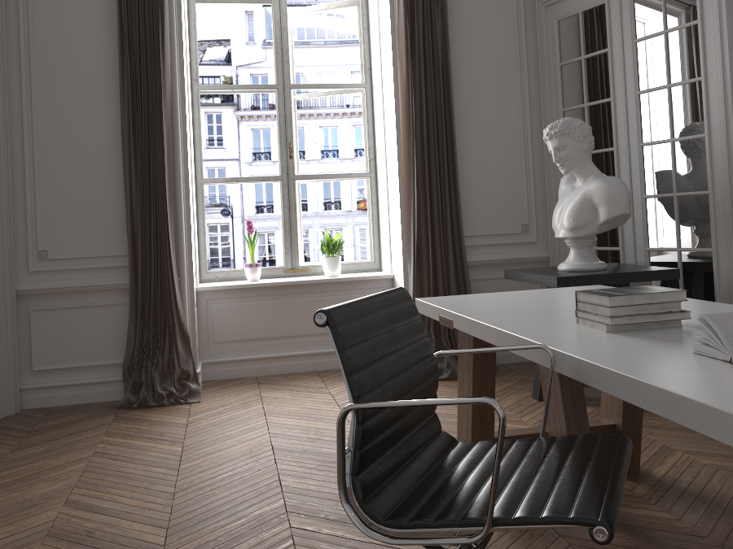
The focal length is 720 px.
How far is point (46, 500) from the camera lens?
3.13 m

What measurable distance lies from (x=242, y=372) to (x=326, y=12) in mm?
5000

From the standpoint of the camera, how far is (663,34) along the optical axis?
429 centimetres

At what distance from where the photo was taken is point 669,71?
14.0 ft

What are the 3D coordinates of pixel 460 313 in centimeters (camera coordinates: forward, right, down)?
(266, 34, 14)

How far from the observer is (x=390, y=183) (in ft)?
17.9

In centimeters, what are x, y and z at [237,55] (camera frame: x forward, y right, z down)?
(835, -153, -260)

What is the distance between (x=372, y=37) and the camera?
18.6 feet

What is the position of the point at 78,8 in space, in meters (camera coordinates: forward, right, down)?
(4.70, -1.94, -1.79)

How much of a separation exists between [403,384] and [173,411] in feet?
10.3

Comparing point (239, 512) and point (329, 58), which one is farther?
point (329, 58)

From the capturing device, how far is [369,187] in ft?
19.6

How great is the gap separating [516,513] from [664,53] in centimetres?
374

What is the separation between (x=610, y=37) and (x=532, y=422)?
2576mm

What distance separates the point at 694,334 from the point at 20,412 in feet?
13.7

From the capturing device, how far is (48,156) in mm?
4730

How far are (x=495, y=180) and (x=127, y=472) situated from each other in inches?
128

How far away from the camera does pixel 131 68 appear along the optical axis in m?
4.73

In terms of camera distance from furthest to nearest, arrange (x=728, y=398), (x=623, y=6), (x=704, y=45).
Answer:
(x=623, y=6), (x=704, y=45), (x=728, y=398)

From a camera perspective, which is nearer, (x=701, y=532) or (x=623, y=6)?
(x=701, y=532)

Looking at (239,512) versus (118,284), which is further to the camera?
(118,284)

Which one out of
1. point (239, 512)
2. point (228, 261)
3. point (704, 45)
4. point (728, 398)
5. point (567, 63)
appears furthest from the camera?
point (228, 261)

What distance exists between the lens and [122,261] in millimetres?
4867
